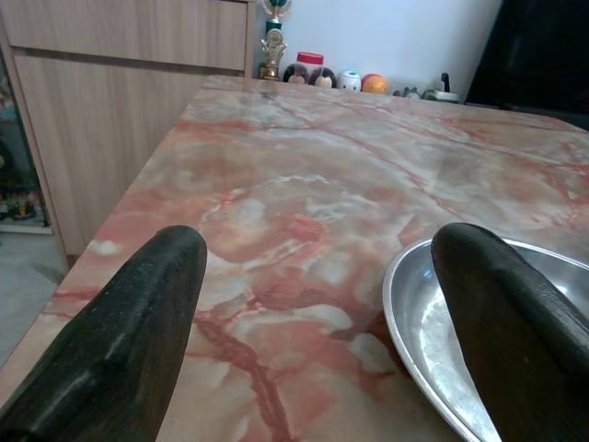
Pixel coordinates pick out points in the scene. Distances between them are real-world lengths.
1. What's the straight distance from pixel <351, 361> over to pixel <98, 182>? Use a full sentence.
Pixel <351, 361> and pixel <98, 182> are 109.1 cm apart.
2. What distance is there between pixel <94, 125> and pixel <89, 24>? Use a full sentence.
The 3D distance between pixel <94, 125> and pixel <89, 24> comes to 25.0 cm.
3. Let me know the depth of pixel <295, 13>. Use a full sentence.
The depth at pixel <295, 13> is 141.1 cm.
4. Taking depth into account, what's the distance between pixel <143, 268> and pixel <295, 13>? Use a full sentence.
Going straight from pixel <143, 268> to pixel <295, 13> covers 156.1 cm.
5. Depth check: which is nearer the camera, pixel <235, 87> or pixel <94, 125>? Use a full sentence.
Comparing how far pixel <235, 87> and pixel <94, 125> are from the camera, the nearer is pixel <235, 87>.
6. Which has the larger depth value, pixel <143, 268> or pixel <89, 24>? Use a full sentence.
Measured from the camera, the farther of pixel <143, 268> and pixel <89, 24> is pixel <89, 24>.
